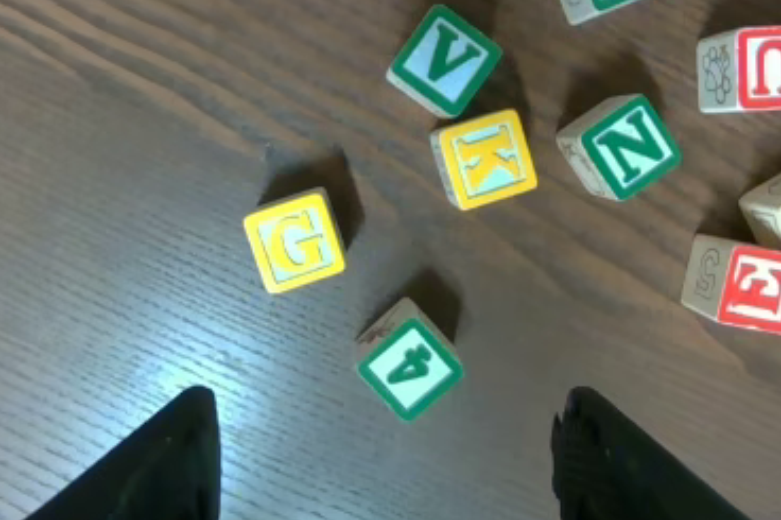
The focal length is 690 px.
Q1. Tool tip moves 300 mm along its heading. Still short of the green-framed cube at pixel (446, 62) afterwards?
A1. no

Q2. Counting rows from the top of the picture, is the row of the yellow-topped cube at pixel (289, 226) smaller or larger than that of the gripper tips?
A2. smaller

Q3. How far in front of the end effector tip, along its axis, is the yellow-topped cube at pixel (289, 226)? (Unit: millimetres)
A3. around 145 mm

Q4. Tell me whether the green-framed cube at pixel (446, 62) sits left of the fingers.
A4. no

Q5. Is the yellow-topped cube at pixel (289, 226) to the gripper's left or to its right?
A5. left

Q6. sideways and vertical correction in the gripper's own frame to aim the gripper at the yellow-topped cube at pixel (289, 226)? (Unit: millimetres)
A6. left: 33 mm and down: 50 mm

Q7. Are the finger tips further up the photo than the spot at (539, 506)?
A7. yes

